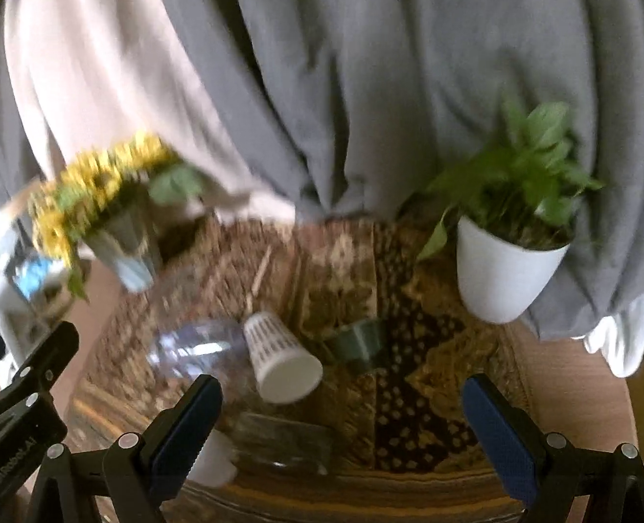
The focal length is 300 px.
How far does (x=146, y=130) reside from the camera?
0.423 meters

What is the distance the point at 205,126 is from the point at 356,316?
407 mm

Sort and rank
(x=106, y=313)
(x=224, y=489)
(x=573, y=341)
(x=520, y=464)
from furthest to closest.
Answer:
1. (x=106, y=313)
2. (x=573, y=341)
3. (x=224, y=489)
4. (x=520, y=464)

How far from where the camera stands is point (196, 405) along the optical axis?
0.280 feet

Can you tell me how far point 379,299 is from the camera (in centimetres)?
42.1

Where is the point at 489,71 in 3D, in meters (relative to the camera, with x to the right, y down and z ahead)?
(0.187, -0.228, 0.260)

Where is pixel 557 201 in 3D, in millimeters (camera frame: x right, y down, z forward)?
(212, -62, 210)

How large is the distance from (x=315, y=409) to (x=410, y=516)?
16.1 centimetres

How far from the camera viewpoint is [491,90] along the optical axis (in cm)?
28.2

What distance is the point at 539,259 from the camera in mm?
245

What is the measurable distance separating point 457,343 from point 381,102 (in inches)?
11.97

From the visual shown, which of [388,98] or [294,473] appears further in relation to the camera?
[388,98]

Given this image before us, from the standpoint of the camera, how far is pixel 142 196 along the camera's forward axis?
45.9 centimetres

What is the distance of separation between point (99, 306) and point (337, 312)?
19.69 inches

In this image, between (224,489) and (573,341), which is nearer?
(224,489)

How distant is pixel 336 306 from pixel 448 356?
6.65 inches

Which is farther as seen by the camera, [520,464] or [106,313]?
[106,313]

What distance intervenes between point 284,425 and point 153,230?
437 mm

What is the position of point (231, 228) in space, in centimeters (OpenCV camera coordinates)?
(-18.8, -7.1, 60.5)

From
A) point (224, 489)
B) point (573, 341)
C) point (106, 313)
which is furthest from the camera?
point (106, 313)

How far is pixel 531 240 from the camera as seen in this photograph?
26.4cm

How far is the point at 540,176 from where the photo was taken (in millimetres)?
193

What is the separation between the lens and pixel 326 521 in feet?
0.694
